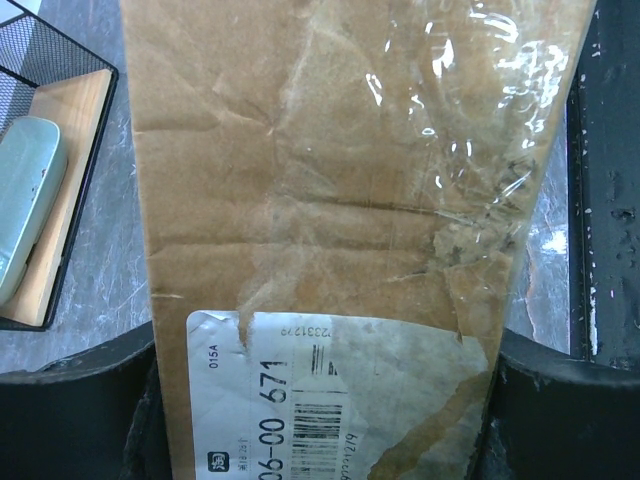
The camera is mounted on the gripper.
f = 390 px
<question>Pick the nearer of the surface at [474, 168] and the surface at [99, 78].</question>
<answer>The surface at [474, 168]</answer>
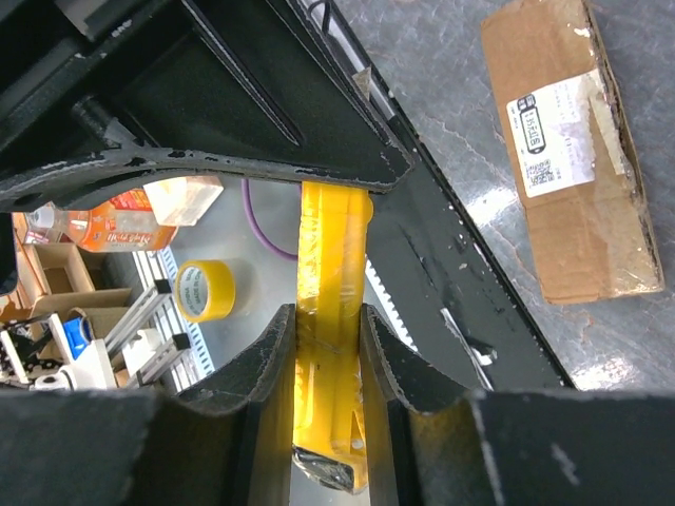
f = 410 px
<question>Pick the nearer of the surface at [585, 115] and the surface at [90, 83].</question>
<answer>The surface at [90, 83]</answer>
